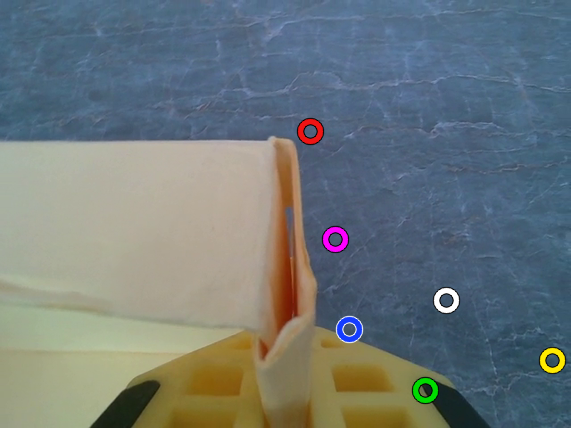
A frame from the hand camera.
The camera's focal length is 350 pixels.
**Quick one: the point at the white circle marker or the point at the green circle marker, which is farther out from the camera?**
point at the white circle marker

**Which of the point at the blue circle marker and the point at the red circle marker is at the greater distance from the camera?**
point at the red circle marker

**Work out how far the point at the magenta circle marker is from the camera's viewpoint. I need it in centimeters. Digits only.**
17.2

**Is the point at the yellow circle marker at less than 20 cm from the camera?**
Yes.

